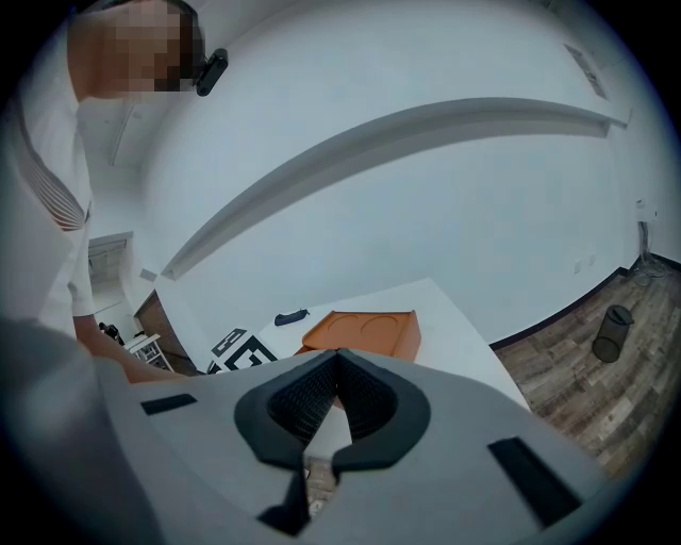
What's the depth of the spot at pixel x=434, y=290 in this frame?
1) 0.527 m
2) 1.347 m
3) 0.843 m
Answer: 1
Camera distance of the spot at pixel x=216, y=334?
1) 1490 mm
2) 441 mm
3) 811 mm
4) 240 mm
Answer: 1
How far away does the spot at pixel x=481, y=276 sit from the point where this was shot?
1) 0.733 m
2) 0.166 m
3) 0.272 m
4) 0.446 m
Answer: 1
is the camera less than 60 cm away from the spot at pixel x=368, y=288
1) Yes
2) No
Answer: 2
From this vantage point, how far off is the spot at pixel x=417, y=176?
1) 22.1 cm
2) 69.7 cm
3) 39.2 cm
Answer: 2
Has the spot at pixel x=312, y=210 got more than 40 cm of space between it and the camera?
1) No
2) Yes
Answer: 2
